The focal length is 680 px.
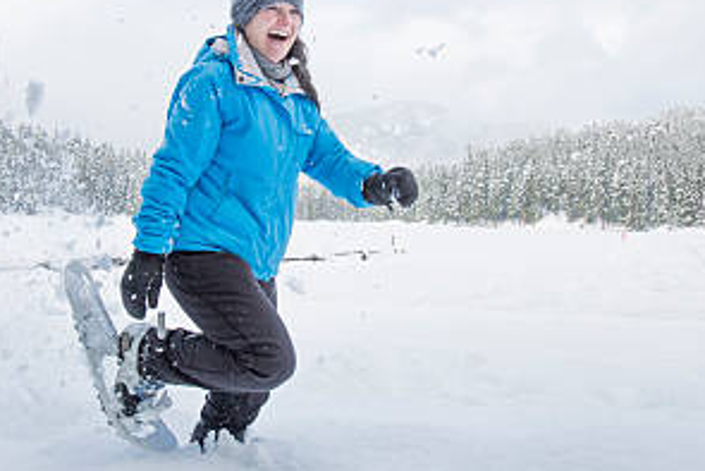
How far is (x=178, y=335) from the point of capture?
8.84 ft

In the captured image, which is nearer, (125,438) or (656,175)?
(125,438)

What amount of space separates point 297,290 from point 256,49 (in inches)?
466

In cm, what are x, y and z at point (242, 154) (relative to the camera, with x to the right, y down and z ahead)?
(-45, -33, 268)

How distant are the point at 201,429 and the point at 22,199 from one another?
61602 millimetres

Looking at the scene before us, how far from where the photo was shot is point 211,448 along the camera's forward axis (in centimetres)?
278

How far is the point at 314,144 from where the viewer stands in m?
3.28

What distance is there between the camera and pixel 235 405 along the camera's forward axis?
288 centimetres

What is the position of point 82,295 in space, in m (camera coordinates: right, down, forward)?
(-1.19, 0.26, 2.95)

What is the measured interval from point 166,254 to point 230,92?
2.28 ft

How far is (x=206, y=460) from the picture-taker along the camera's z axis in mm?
2556

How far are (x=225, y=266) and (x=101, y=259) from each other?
0.78m

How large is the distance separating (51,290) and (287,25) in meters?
4.87

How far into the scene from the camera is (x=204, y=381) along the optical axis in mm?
2618

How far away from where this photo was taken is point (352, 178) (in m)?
3.30

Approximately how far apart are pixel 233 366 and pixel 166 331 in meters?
0.33

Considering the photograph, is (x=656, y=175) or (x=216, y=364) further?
(x=656, y=175)

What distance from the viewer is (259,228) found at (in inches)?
110

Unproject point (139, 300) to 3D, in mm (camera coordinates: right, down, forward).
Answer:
(-787, 235, 2484)

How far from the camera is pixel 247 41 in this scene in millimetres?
2858
